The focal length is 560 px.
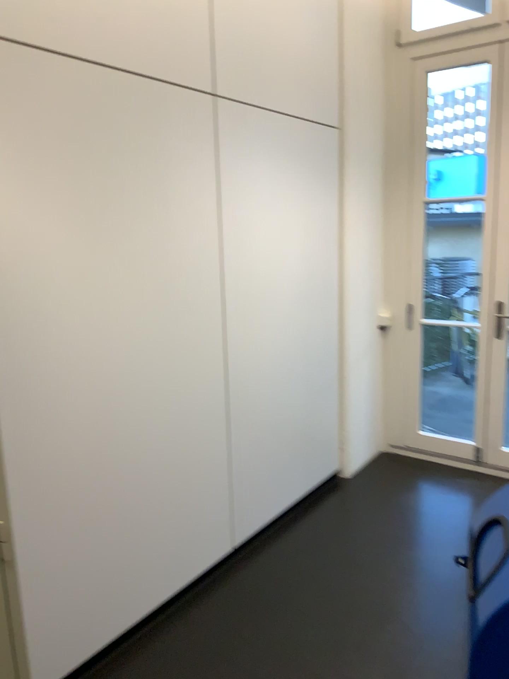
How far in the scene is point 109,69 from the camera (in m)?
1.93

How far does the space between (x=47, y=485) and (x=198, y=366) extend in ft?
2.75

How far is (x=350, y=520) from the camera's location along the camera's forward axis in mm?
3074

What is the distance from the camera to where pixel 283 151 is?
2.86m

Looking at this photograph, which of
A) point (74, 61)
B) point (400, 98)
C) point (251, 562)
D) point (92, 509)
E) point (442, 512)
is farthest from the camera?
point (400, 98)

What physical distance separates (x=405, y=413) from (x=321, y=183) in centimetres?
170

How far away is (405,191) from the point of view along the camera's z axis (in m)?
3.62

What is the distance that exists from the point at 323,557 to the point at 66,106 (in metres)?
2.26

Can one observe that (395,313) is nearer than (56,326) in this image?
No

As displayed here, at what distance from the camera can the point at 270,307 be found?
9.41ft

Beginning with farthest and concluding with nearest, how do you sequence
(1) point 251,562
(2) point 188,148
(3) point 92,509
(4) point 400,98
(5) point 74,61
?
(4) point 400,98 → (1) point 251,562 → (2) point 188,148 → (3) point 92,509 → (5) point 74,61

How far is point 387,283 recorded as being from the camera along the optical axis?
3701 mm

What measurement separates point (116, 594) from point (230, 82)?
7.10 feet

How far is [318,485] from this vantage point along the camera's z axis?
3.34m

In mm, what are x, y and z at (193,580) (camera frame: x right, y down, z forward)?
(-267, 1109, 2512)

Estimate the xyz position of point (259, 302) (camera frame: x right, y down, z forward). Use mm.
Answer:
(32, -147, 2793)

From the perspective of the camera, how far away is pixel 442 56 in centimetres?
336

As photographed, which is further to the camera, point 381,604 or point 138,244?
point 381,604

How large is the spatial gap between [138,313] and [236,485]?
110cm

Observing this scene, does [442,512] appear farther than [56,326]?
Yes

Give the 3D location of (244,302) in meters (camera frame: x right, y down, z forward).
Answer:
(-0.05, -0.14, 2.69)

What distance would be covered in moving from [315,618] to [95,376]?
1.33 m

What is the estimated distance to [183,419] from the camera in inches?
95.0
